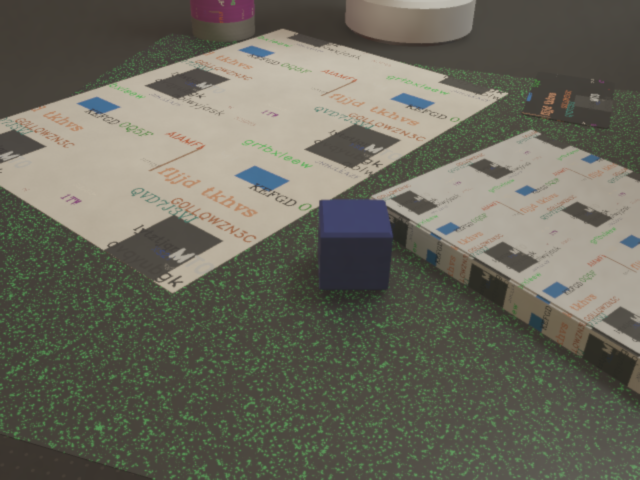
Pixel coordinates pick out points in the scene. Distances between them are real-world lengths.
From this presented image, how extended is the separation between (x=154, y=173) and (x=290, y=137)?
0.281 feet

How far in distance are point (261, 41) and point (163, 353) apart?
1.194ft

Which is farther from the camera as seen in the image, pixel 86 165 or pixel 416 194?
pixel 86 165

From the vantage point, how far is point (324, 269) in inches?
11.20

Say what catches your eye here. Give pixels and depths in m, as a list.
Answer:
- card [570,100]: 0.470 m

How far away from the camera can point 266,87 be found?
1.571 feet

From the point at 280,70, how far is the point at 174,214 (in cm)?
20.6

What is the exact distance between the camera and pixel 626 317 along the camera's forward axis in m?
0.258

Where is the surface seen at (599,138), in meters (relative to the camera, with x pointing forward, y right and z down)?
(0.423, 0.169, -0.062)

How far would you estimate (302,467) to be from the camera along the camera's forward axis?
0.217 m

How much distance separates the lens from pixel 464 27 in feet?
1.867

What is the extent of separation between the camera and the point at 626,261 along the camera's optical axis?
0.946 ft

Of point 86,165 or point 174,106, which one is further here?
point 174,106

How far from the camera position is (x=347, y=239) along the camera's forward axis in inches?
10.89

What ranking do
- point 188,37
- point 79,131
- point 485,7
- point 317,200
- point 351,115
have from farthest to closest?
point 485,7 > point 188,37 > point 351,115 > point 79,131 > point 317,200

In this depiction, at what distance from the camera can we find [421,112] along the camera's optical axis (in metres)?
0.449

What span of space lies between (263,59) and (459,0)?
16.5 cm

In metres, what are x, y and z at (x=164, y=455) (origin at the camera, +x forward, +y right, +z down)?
(0.220, -0.049, 0.068)
